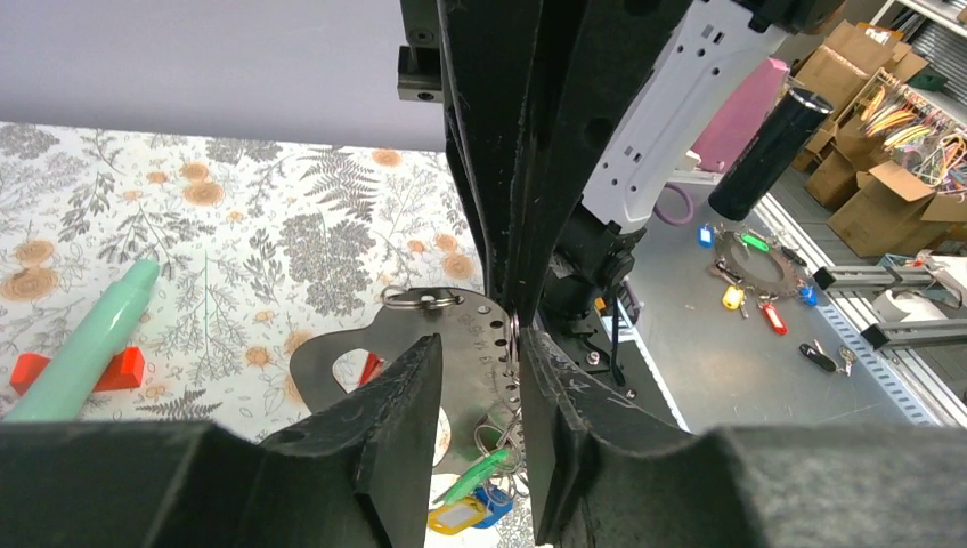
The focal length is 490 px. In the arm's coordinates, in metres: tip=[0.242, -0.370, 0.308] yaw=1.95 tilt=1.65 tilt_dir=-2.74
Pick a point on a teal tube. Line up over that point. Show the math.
Teal tube: at (51, 402)
Going straight down, the gripper lands at: (459, 392)
Gap right in the image ≈ -0.254 m
Gap up in the image ≈ 0.086 m, ignoring height (the point only appears below the landing spot because of the viewpoint)
Image right, in the arm's axes = (cos(yaw), sin(yaw)) = (cos(1.95), sin(1.95)) = (-0.370, 0.929)
Image up, in the arm's axes = (-sin(yaw), cos(yaw)) = (-0.929, -0.370)
Move = gap right × image right + gap up × image up = -0.254 × (-0.370, 0.929) + 0.086 × (-0.929, -0.370) = (0.014, -0.268) m
New position = tip + move = (0.242, -0.370) + (0.014, -0.268) = (0.256, -0.638) m
Distance to move = √(0.014² + (-0.268)²) = 0.268 m
Lined up already (within 0.02 m)? 0.268 ≥ 0.02, so no
